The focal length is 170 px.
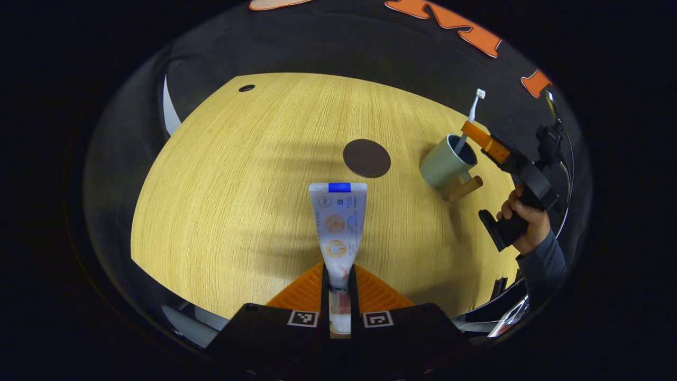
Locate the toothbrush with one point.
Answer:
(473, 112)

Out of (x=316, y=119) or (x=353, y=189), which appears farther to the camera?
(x=316, y=119)

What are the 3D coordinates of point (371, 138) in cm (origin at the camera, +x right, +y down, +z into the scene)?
(7.6, -13.6, 35.6)

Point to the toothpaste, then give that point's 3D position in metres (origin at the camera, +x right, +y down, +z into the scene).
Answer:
[338, 219], at (0.001, 0.022, 0.120)

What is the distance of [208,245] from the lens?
0.689 feet

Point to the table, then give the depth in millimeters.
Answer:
(238, 185), 267 millimeters

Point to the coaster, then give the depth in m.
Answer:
[367, 158], 0.328 m

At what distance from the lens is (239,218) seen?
242mm

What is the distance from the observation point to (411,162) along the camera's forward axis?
13.58 inches

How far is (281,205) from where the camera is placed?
264 millimetres

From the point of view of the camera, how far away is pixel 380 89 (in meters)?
0.495

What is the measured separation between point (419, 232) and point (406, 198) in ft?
0.251

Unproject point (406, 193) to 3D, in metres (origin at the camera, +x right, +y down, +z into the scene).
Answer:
(0.134, 0.002, 0.308)

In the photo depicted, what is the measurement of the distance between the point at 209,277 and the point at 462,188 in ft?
1.621

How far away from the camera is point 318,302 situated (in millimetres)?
88

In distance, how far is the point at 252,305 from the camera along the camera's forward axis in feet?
0.223

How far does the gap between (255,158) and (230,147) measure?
7.8cm

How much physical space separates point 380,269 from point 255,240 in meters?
0.203

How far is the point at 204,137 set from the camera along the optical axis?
304 mm

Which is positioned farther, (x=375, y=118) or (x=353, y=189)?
(x=375, y=118)

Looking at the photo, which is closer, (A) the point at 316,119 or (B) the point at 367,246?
(B) the point at 367,246

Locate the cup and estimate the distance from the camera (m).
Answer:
(444, 161), 0.267 m
